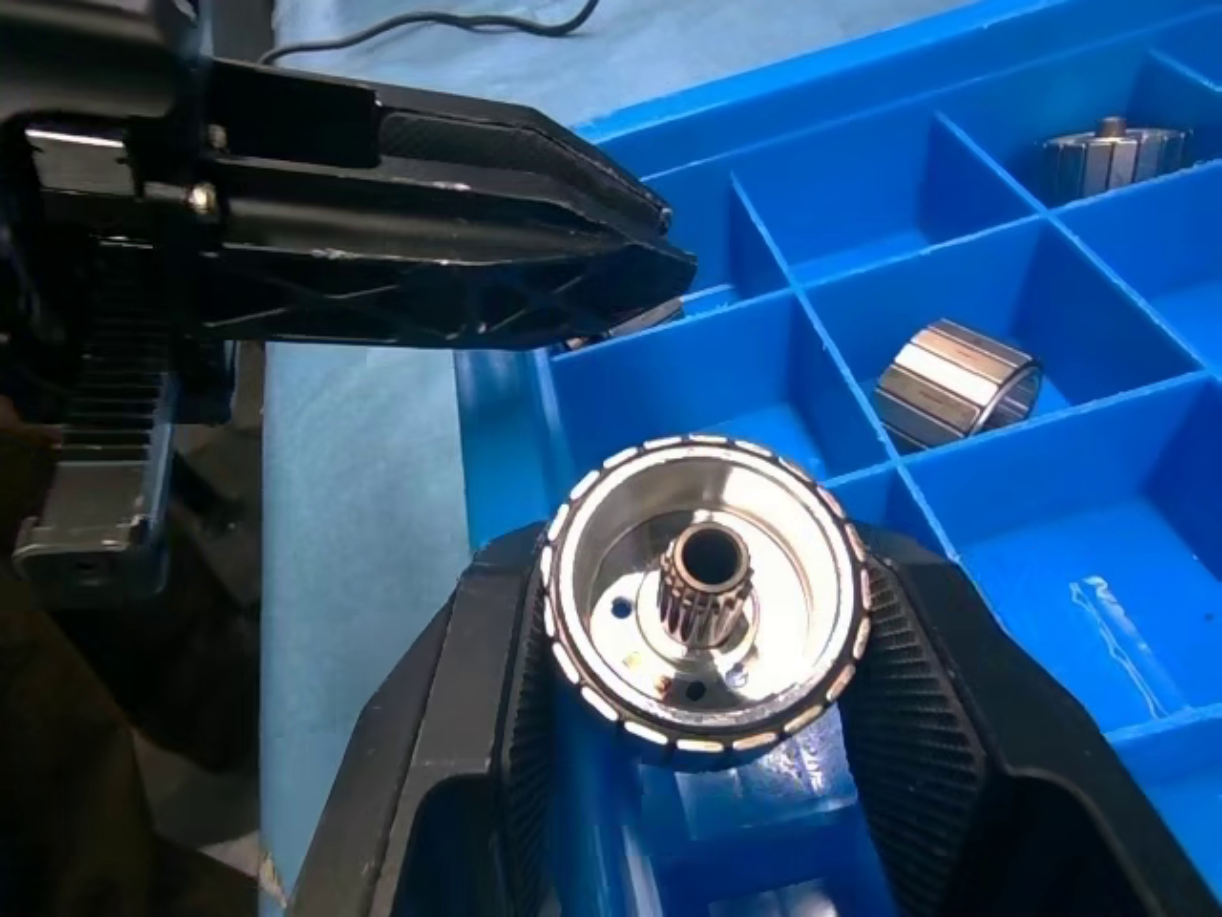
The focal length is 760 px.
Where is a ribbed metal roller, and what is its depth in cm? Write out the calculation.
Position in the image: (762, 575)
Edge pixels: (561, 504), (845, 685)
Span in the image = √((845 − 561)² + (685 − 504)²) = 337 px
Physical span ≈ 3.5 cm
Distance = focal length × physical span ÷ span in the image = 760 × 3.5 ÷ 337 = 7.9 cm
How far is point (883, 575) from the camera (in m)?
0.08
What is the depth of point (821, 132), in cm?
17.9
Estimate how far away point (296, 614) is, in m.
0.21
